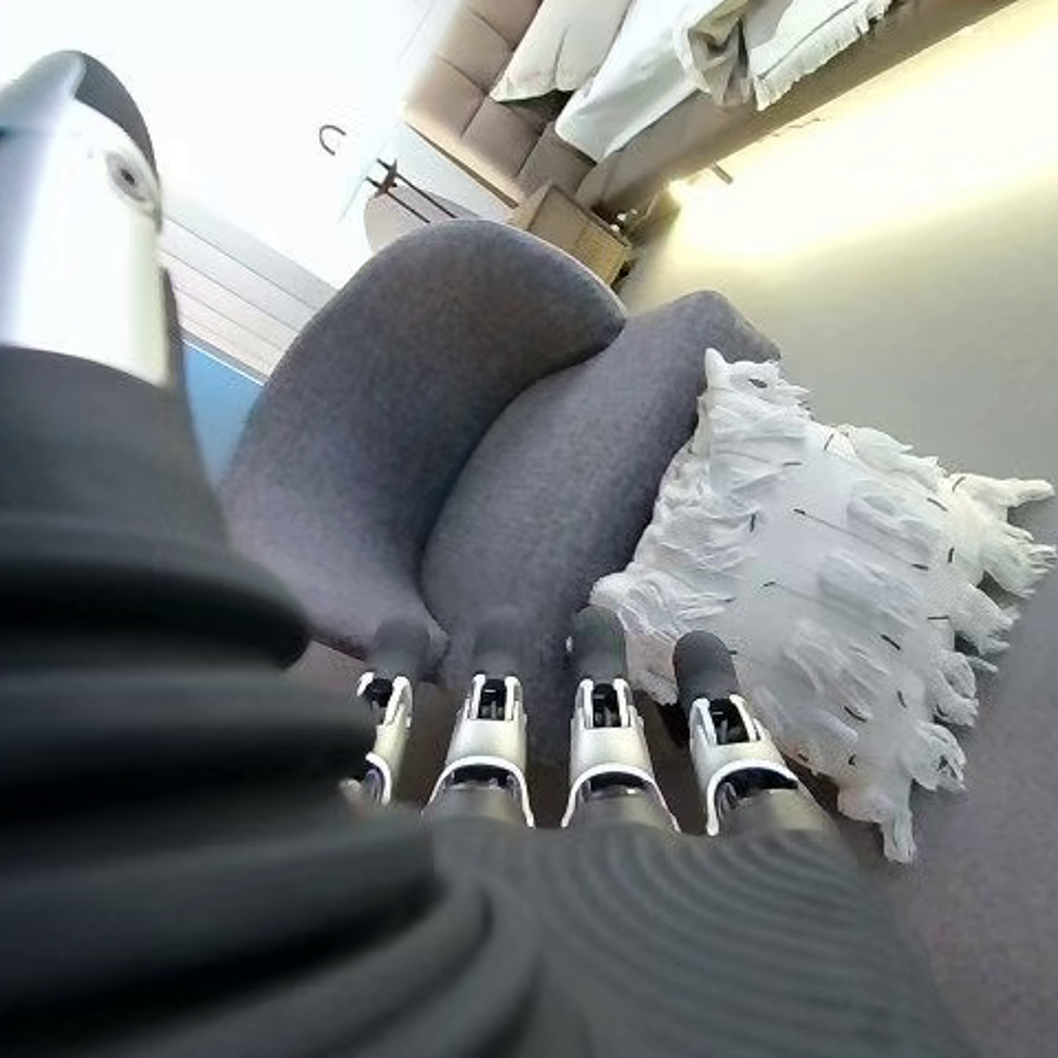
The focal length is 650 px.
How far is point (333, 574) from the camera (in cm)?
94.7
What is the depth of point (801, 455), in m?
0.676
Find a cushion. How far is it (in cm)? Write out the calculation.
Position in the image: (840, 571)
Endpoints: (646, 528), (972, 673)
Apparent size = √((972 − 646)² + (673 − 528)²) = 357 px
Actual size ≈ 37.3 cm
Distance from the camera = focal length × actual size ÷ apparent size = 650 × 37.3 ÷ 357 = 67.9 cm
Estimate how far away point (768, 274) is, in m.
1.390
